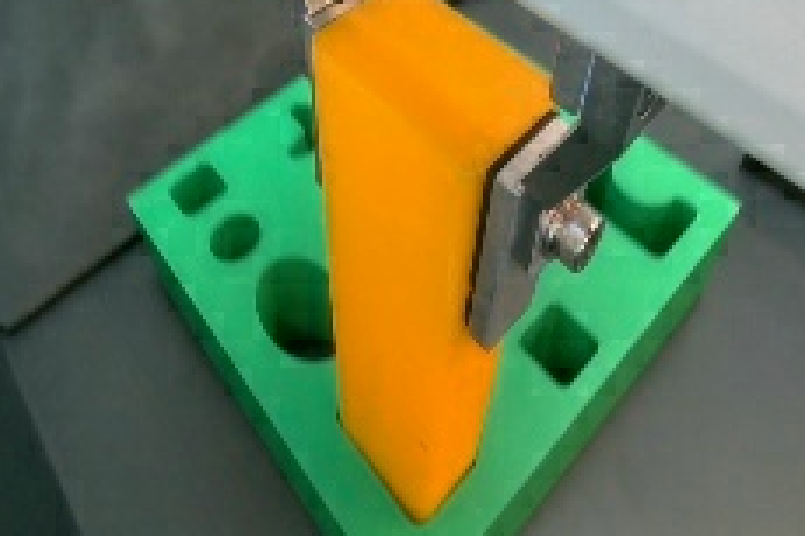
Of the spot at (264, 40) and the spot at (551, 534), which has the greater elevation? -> the spot at (264, 40)
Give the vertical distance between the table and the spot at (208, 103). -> around 0.029 meters
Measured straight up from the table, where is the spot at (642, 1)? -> around 0.211 meters
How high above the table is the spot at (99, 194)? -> around 0.025 meters
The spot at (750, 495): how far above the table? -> around 0.000 meters
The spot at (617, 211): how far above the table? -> around 0.030 meters
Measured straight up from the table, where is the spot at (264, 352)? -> around 0.049 meters
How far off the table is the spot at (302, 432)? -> around 0.049 meters
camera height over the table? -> around 0.247 meters
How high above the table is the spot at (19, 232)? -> around 0.030 meters
